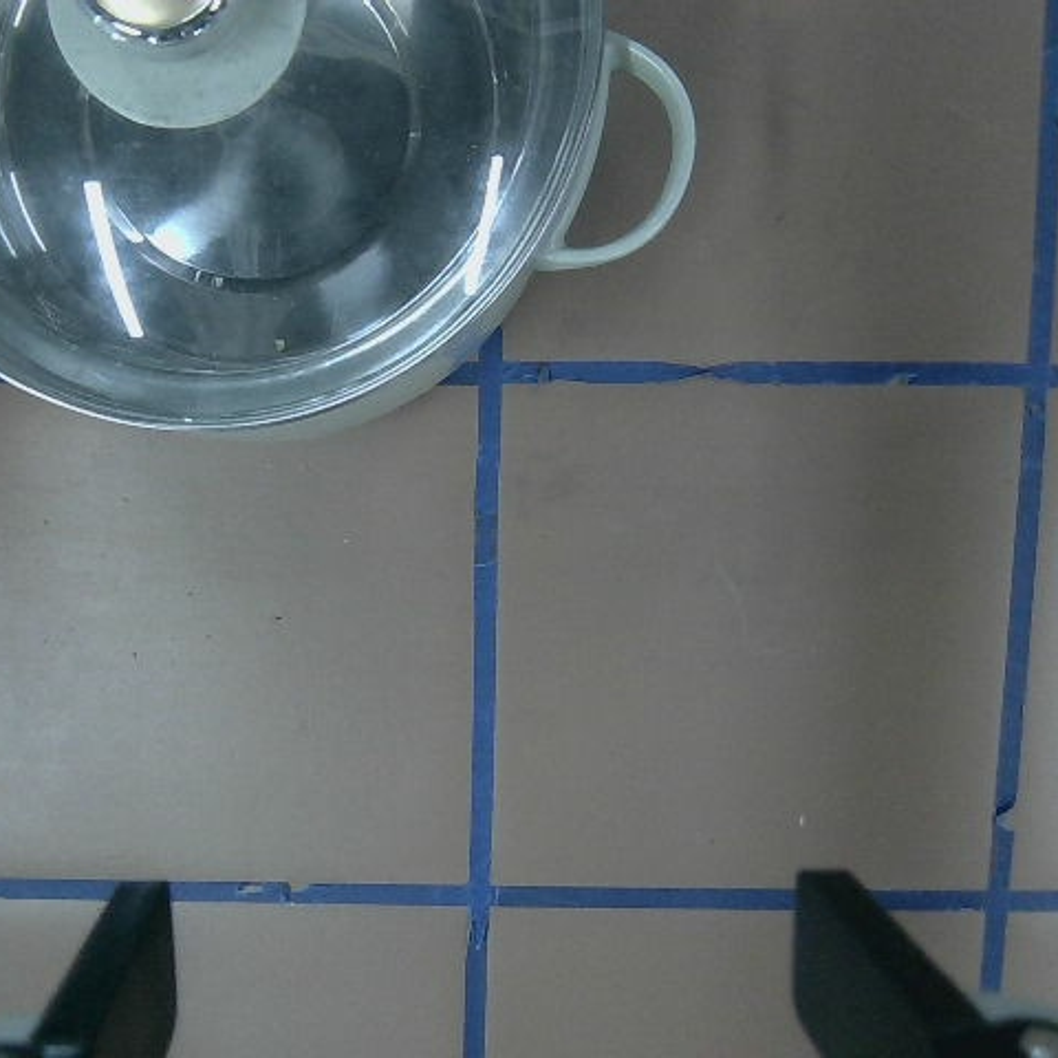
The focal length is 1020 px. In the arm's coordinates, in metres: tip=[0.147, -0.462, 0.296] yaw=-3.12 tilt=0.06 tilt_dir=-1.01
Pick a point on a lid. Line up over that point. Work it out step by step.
Lid: pixel (201, 199)
Going straight down, the gripper lands at: (451, 629)
Gap right in the image: about -0.100 m
Gap up in the image: about 0.181 m
Image right, in the arm's axes = (cos(yaw), sin(yaw)) = (cos(-3.12), sin(-3.12)) = (-1.000, -0.022)
Image up, in the arm's axes = (-sin(yaw), cos(yaw)) = (0.022, -1.000)
Move = gap right * image right + gap up * image up = -0.100 * (-1.000, -0.022) + 0.181 * (0.022, -1.000) = (0.104, -0.179) m
Goal = tip + move = (0.147, -0.462) + (0.104, -0.179) = (0.251, -0.641) m
Distance to move = sqrt(0.104^2 + (-0.179)^2) = 0.207 m
Lined up to begin with (within 0.02 m)? 0.207 >= 0.02, so no
